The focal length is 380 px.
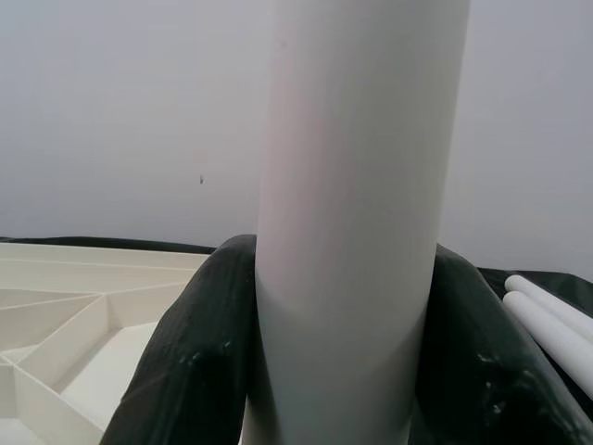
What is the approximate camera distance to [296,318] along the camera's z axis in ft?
0.21

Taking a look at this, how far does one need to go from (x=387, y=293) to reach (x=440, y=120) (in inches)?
1.17

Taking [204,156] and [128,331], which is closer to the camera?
[128,331]

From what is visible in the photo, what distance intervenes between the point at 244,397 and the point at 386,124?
50 mm

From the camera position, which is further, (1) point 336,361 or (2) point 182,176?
(2) point 182,176

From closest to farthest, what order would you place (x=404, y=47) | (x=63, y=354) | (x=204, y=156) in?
1. (x=404, y=47)
2. (x=63, y=354)
3. (x=204, y=156)

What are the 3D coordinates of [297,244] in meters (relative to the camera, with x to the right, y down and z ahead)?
(0.000, 0.004, 0.061)

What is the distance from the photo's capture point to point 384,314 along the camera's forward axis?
6.2cm

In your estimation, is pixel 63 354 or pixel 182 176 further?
pixel 182 176

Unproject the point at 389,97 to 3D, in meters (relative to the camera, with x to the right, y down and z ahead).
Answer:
(0.014, -0.019, 0.057)

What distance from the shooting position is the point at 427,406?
0.219 ft

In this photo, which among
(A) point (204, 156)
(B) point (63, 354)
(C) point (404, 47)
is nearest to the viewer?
(C) point (404, 47)

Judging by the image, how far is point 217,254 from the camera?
0.242 feet

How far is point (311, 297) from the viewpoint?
61 millimetres

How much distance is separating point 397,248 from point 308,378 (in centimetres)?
2.7

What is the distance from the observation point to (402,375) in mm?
67

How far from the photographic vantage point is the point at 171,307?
6.2 cm

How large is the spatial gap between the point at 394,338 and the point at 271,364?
0.02 metres

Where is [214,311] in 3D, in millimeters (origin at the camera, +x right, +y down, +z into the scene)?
(-13, 15, 59)

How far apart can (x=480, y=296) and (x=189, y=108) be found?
52.9 cm

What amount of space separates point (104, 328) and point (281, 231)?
0.33m

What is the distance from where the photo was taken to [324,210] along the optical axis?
0.06 m

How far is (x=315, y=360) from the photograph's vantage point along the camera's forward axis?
0.207 ft
